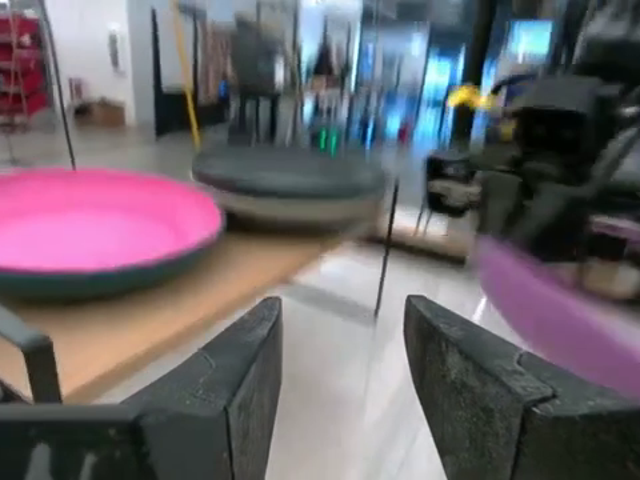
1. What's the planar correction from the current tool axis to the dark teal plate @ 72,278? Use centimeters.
left 14.1 / down 4.6
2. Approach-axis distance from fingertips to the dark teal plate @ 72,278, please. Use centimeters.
12.5
